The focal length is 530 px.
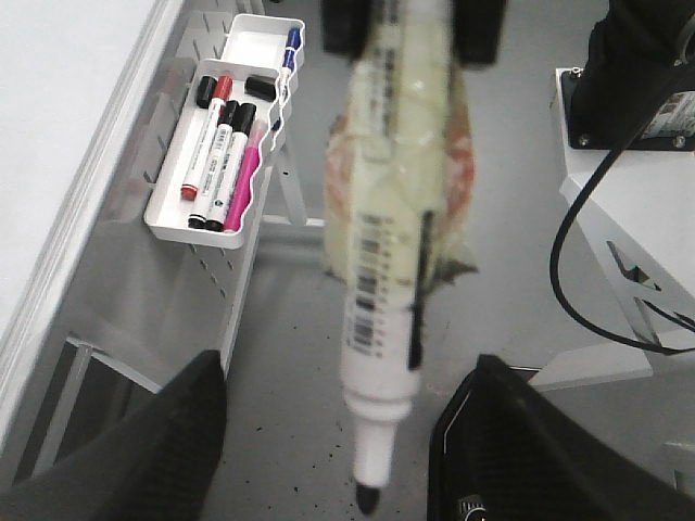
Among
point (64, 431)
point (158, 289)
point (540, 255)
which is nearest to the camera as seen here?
point (64, 431)

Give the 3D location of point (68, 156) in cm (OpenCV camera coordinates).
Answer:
(-15.7, -4.6, 30.3)

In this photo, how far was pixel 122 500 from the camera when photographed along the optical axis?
0.210ft

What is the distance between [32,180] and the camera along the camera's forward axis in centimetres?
28.5

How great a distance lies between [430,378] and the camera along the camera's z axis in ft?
3.473

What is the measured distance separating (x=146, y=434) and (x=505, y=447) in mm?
59

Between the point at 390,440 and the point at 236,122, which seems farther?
the point at 236,122

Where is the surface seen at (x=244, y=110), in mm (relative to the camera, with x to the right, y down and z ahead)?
(-101, -125, 523)

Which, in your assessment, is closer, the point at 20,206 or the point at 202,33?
the point at 20,206

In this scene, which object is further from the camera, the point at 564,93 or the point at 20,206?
the point at 564,93

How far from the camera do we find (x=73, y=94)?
12.30 inches

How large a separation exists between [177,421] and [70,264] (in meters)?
0.237

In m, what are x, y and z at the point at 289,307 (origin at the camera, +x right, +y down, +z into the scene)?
(-0.125, 0.146, 1.131)

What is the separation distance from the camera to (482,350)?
3.555 ft

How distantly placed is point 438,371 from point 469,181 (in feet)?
3.368

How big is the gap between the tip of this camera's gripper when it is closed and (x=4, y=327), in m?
0.220

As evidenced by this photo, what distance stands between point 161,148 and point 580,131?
0.353m

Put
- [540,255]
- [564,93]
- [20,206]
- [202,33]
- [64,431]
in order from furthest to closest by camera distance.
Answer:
[540,255] > [202,33] > [564,93] > [64,431] > [20,206]

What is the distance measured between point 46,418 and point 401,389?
0.340 meters

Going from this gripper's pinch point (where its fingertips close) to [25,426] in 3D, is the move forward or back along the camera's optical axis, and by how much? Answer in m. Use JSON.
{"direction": "forward", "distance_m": 0.157}

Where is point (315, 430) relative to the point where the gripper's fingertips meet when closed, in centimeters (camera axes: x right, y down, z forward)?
(-6.1, 32.7, 89.5)

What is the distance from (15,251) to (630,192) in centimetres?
41.5

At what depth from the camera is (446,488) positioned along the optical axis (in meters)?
0.884

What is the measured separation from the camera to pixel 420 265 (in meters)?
0.084

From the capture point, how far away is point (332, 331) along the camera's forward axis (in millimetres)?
1104

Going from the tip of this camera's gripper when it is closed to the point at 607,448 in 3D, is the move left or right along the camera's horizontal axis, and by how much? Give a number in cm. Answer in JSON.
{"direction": "right", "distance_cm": 3.9}

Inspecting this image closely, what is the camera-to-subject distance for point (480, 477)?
0.345ft
